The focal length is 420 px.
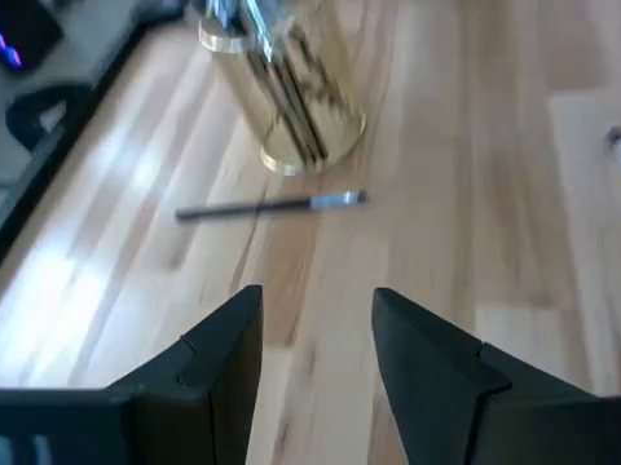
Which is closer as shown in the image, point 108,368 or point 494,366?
point 494,366

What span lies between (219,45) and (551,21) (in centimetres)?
23.7

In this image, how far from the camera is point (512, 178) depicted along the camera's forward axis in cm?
24.1

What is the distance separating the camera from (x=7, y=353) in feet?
0.924

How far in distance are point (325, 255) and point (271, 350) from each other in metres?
0.064

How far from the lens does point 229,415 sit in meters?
0.066

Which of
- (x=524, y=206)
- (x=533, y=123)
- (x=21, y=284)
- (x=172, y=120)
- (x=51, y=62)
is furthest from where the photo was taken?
(x=51, y=62)

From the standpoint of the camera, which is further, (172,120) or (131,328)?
(172,120)

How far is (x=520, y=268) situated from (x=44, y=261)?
1.110 ft

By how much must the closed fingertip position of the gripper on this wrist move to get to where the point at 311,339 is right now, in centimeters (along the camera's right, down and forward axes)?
(-0.4, 3.7, 11.3)

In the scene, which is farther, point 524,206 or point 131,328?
point 131,328

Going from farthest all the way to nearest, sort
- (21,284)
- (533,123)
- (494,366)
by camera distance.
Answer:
(21,284) → (533,123) → (494,366)

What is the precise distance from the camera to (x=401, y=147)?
279 mm

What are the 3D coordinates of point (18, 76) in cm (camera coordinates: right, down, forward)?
(-202.8, -108.5, 278.4)

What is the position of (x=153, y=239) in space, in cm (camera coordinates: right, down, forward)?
(-11.6, 0.5, 30.2)

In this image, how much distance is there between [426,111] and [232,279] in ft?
0.566

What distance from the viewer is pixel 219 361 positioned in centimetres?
6.5

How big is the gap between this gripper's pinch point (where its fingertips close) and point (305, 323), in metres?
0.123

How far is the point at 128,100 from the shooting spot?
1.410 ft

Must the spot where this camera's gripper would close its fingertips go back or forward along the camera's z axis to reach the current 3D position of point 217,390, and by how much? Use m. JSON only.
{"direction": "back", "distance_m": 0.052}

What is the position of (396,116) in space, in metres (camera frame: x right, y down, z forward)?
(0.060, -0.081, 0.297)

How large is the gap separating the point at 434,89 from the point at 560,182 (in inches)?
4.41

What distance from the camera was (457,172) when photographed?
255mm

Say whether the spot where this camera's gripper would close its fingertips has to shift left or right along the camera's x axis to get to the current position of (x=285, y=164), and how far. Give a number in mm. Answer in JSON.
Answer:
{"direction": "left", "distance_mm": 22}

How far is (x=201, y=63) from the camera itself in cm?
42.4

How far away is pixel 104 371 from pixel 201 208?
12.6cm

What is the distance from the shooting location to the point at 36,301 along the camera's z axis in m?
0.302
